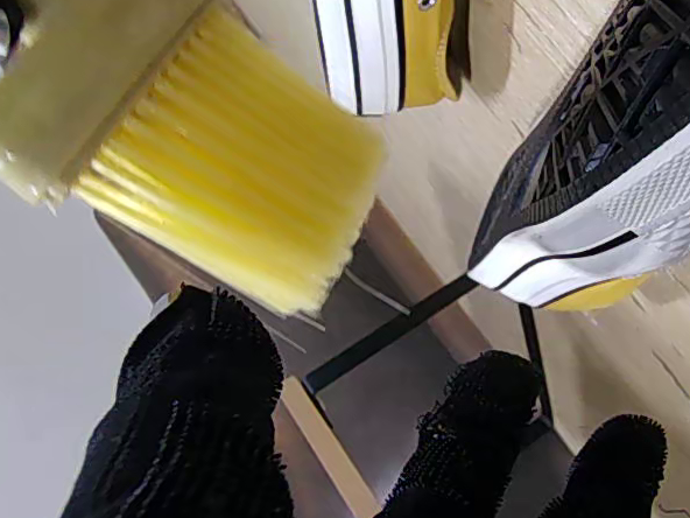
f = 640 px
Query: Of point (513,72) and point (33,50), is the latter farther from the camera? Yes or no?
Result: no
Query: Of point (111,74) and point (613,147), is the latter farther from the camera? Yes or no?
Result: no
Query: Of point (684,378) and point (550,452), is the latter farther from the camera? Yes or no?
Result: yes
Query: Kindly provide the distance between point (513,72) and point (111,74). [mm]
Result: 177 mm or so.
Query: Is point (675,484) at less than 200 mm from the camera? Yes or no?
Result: no
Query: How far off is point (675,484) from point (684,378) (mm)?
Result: It's about 103 mm.
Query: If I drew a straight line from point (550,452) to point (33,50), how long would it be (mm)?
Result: 451 mm or so.
